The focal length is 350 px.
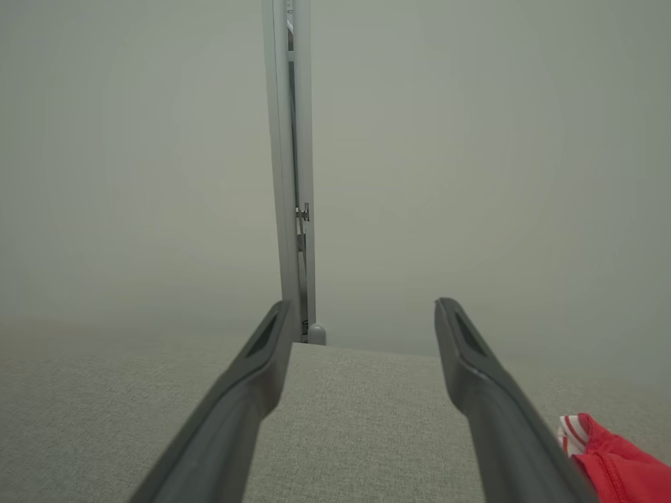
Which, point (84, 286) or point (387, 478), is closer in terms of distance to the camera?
point (387, 478)

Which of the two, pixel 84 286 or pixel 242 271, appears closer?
pixel 242 271

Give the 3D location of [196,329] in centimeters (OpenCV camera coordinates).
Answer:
(-31.3, 17.7, 79.1)

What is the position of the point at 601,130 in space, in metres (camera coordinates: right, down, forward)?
(0.406, -0.187, 0.506)

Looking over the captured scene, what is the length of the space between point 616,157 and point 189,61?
0.719 m

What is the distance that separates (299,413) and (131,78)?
0.671m

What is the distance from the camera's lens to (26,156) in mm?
762

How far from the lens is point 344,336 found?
0.724 m

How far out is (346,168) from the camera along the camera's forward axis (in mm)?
627

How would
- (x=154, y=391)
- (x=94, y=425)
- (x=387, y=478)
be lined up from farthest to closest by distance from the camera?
(x=154, y=391)
(x=94, y=425)
(x=387, y=478)

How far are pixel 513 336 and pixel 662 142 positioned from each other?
0.389 metres

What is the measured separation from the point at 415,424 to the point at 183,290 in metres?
0.629

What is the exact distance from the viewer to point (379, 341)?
2.315 ft

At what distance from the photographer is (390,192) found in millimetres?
618

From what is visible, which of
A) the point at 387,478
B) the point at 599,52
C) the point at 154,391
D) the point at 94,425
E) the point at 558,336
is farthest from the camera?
the point at 558,336

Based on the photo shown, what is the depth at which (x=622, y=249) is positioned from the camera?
0.535 m

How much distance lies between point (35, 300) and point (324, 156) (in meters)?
0.820

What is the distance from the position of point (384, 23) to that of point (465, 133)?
21.1 cm

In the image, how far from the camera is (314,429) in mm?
283

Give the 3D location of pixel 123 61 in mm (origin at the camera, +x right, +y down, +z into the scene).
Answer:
(-378, -338, 658)

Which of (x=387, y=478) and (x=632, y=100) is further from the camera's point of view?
(x=632, y=100)

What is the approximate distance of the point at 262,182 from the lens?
0.663 m

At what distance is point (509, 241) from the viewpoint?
1.913ft
